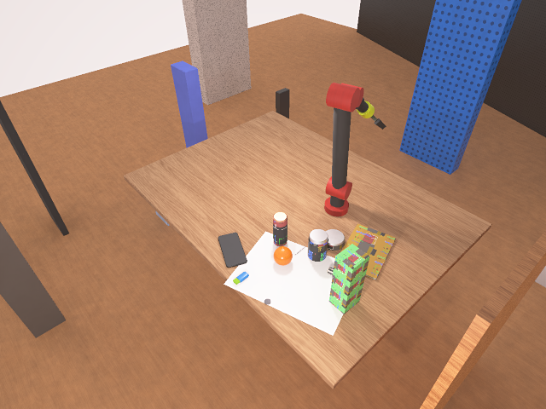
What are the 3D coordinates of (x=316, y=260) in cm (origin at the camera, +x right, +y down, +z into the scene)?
(15.4, 20.0, 136.0)

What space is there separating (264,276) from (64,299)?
1525 mm

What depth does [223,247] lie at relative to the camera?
4.654 feet

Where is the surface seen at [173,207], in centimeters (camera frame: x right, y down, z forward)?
(-42.0, 1.3, 160.8)

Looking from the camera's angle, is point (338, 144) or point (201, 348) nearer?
point (338, 144)

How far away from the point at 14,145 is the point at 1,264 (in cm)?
76.6

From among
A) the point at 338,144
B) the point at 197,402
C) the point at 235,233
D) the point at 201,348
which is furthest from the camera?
the point at 201,348

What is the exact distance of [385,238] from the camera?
144.2 centimetres

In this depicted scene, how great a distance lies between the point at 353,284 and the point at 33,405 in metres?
1.669

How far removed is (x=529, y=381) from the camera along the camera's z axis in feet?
6.026

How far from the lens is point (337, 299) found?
47.11 inches

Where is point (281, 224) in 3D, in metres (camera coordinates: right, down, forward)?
(0.029, 0.071, 1.348)

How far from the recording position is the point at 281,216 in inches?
53.53

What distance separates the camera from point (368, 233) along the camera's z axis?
1.463 metres

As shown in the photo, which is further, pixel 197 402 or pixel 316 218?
pixel 197 402

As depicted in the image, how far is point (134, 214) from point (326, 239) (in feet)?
6.203

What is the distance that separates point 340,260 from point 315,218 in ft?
1.547

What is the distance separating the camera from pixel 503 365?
189.8cm

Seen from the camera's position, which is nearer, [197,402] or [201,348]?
[197,402]

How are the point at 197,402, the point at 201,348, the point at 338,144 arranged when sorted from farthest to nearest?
the point at 201,348 > the point at 197,402 > the point at 338,144

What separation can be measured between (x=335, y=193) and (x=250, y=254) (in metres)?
0.407

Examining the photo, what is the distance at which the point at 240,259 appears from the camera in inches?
54.09

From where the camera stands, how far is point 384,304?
123.5cm
